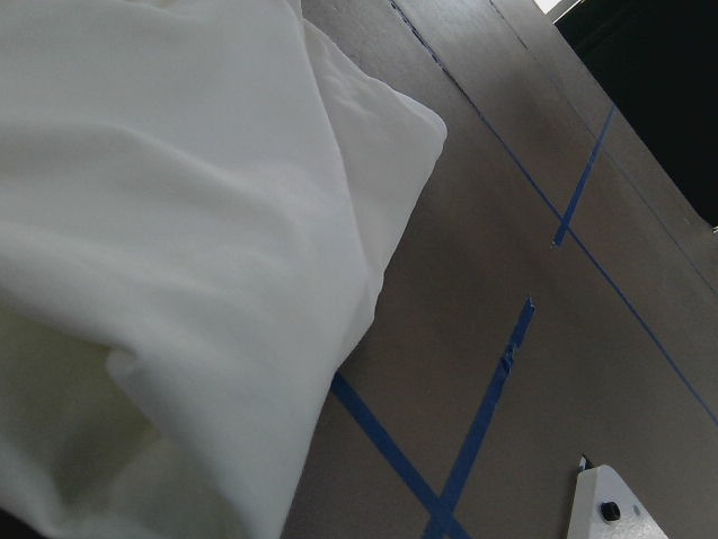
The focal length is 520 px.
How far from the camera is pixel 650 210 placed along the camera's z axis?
87.1 centimetres

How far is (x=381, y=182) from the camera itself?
1.121 ft

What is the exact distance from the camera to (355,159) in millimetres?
333

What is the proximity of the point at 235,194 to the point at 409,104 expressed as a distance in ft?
0.700

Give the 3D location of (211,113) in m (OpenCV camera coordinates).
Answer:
(-0.062, -0.066, 0.223)

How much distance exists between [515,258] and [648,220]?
1.692ft

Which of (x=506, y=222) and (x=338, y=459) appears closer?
(x=338, y=459)

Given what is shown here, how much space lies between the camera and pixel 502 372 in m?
0.328

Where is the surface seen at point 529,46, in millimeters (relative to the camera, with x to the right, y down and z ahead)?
(284, -372, 876)

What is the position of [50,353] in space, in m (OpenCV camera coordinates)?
(-0.093, 0.025, 0.157)

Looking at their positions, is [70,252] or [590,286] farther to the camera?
[590,286]

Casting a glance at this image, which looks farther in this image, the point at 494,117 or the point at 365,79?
the point at 494,117

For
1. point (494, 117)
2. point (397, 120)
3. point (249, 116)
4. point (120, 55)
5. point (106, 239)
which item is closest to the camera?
point (106, 239)

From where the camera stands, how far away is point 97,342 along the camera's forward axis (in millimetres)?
140

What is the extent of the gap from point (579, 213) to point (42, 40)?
552mm

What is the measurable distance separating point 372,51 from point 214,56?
0.242m

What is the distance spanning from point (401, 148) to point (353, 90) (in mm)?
54

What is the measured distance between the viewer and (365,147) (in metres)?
0.347

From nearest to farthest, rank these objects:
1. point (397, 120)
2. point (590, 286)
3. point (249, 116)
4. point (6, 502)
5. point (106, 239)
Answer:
point (6, 502), point (106, 239), point (249, 116), point (397, 120), point (590, 286)

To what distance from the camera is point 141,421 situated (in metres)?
0.164

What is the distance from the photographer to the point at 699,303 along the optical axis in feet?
2.528

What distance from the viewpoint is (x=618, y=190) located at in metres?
0.782

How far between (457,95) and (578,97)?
0.530 meters
